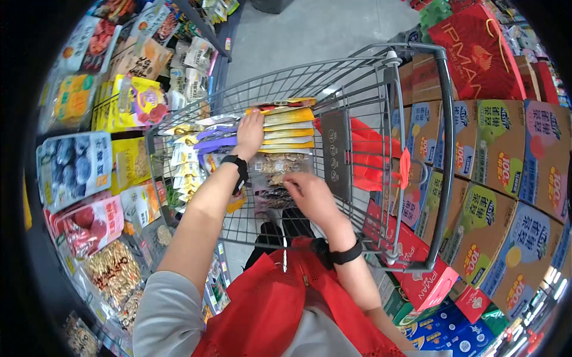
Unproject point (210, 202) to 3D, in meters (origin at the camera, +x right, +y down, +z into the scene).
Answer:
(-0.156, 0.018, 0.282)

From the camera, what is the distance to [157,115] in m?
0.473

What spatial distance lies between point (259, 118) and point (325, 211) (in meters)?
0.333

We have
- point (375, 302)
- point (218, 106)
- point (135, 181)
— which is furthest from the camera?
point (218, 106)

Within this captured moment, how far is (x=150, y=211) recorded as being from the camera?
0.527 metres

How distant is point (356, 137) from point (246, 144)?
282 millimetres

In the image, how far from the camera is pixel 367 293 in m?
0.290

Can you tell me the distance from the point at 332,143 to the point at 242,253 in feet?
3.982

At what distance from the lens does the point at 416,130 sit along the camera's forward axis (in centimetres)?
78.0

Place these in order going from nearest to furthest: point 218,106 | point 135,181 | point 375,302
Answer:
point 375,302, point 135,181, point 218,106

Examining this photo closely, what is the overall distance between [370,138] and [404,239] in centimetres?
69.7

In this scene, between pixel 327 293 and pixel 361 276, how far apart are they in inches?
2.93

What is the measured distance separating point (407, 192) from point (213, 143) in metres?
0.922

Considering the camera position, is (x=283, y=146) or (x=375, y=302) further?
(x=283, y=146)

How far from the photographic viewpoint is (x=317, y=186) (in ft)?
1.063

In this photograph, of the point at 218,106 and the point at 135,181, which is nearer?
the point at 135,181

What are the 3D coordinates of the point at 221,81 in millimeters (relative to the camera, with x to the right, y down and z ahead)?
(-516, -695, 924)

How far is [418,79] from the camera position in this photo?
0.711m

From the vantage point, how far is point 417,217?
750 millimetres

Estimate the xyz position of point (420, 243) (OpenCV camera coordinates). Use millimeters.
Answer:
(551, 247, 712)

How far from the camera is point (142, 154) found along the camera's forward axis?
479mm

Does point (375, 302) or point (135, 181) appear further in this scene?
point (135, 181)

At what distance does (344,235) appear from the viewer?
0.307 metres
